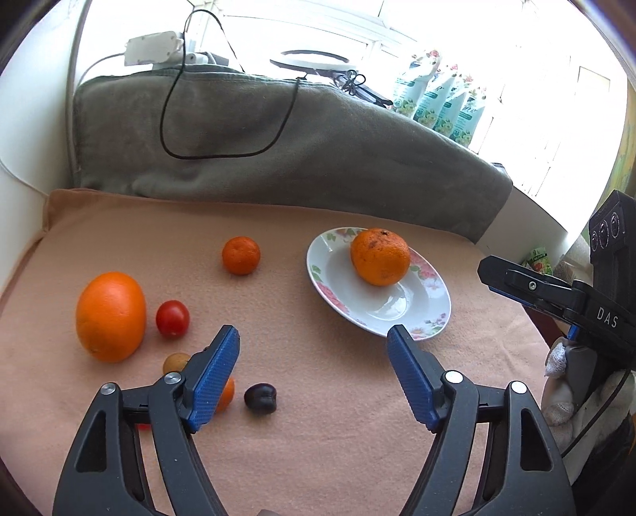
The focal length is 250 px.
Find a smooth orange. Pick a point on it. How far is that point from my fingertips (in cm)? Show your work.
Where the fingertips would meet: at (313, 327), depth: about 13.1 cm
Smooth orange: at (381, 258), depth: about 25.5 cm
Ahead = object depth - fingertip depth = 25.5 - 13.1 = 12.4 cm
Right of the fingertips: about 7.2 cm
Down from the fingertips: about -4.0 cm
Distance = sqrt(ahead^2 + right^2 + down^2) = sqrt(12.4^2 + 7.2^2 + (-4.0)^2) = 14.9 cm
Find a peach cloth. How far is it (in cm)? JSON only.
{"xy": [343, 445], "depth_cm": 14.4}
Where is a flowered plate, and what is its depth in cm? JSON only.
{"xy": [418, 301], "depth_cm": 27.6}
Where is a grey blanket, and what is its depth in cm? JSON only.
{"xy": [343, 153], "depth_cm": 30.0}
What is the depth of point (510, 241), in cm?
54.2
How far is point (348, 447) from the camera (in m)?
0.142
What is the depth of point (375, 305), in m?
0.264
